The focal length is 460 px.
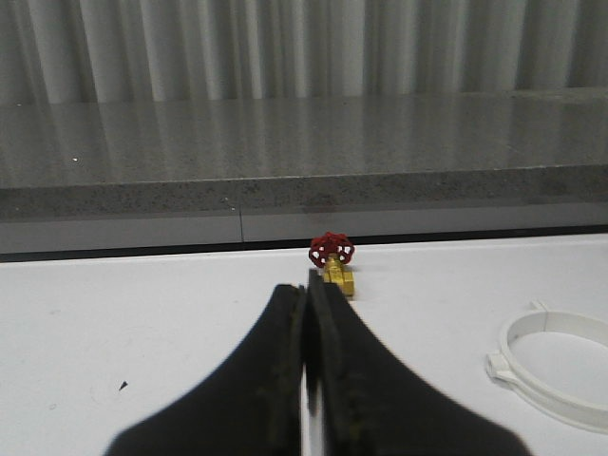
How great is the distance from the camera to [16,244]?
1.911 ft

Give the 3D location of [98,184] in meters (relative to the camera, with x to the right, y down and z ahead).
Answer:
(-0.243, -0.026, 0.552)

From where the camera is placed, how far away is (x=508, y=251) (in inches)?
22.27

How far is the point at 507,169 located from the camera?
1.803 ft

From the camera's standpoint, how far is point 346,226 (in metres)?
0.60

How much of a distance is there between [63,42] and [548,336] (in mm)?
1124

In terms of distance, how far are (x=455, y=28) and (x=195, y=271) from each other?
831 millimetres

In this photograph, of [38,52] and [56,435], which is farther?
[38,52]

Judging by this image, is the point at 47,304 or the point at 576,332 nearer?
the point at 576,332

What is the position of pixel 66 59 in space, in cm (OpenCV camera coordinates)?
(-55.2, -34.1, 108.7)

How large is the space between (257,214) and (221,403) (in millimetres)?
524

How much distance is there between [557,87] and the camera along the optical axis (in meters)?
1.11

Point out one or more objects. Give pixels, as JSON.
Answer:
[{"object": "ring", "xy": [556, 365]}]

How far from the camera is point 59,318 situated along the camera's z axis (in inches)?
18.39

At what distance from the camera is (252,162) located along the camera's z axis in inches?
23.97

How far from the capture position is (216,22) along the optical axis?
996 millimetres

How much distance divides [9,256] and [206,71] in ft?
1.95

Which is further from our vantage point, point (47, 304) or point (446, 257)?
point (446, 257)
